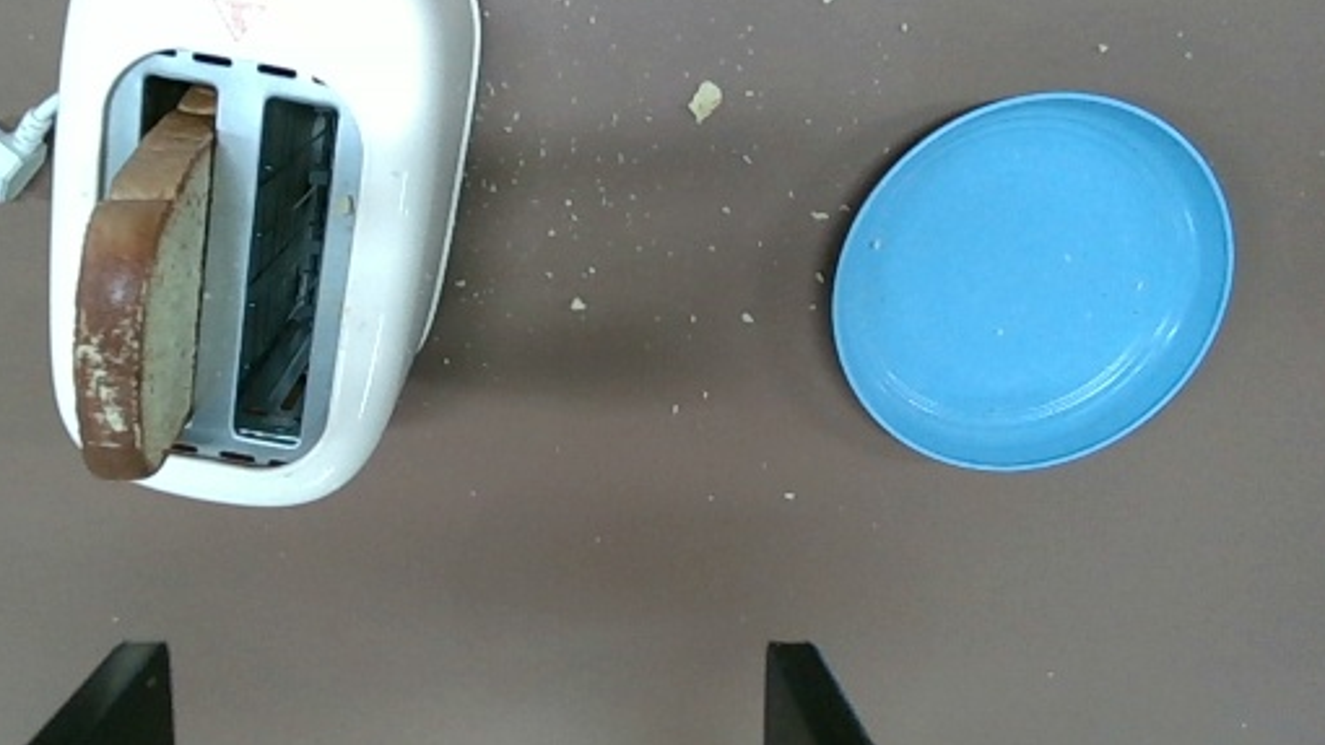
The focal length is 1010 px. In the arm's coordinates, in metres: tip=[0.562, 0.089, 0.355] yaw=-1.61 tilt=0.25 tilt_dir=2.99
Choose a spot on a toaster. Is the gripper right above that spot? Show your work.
Toaster: pixel (401, 40)
Where the gripper would land: (534, 171)
Error right in the image ≈ -0.038 m
Error up in the image ≈ 0.081 m
Image right, in the arm's axes = (cos(yaw), sin(yaw)) = (cos(-1.61), sin(-1.61)) = (-0.039, -0.999)
Image up, in the arm's axes = (-sin(yaw), cos(yaw)) = (0.999, -0.039)
Move = error right × image right + error up × image up = -0.038 × (-0.039, -0.999) + 0.081 × (0.999, -0.039) = (0.082, 0.035) m
Target = tip + move = (0.562, 0.089) + (0.082, 0.035) = (0.644, 0.124) m
Length of the move = √(0.082² + 0.035²) = 0.089 m
Lined up (within 0.02 m)? 0.089 ≥ 0.02, so no
